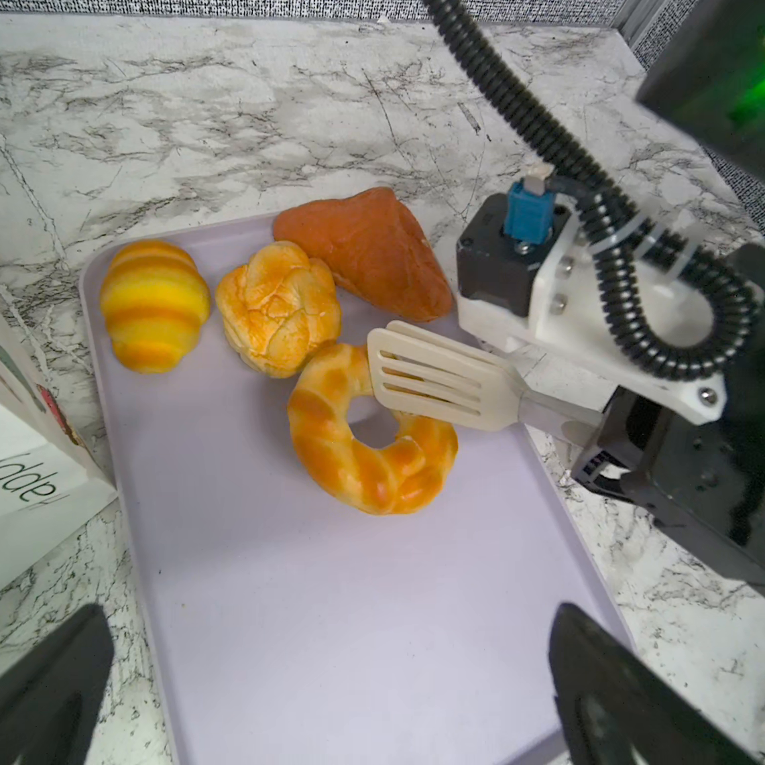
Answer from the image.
Using the gripper's own axes, the move from the fingertips to the lilac tray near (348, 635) is 1.5 cm to the right, 15.7 cm down and 10.8 cm forward.
Of the round bun near (277, 297) and the doughnut near (393, 478), the fingertips are closer to the doughnut.
